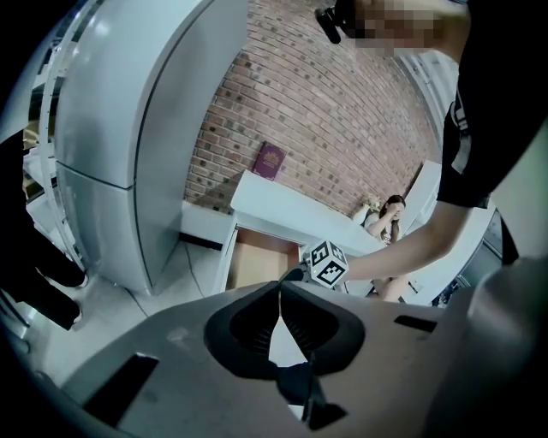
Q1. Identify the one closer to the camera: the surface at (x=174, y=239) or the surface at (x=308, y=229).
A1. the surface at (x=308, y=229)

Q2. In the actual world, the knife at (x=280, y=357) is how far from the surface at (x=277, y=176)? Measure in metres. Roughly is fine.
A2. no knife visible

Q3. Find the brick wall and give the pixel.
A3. (x=325, y=112)

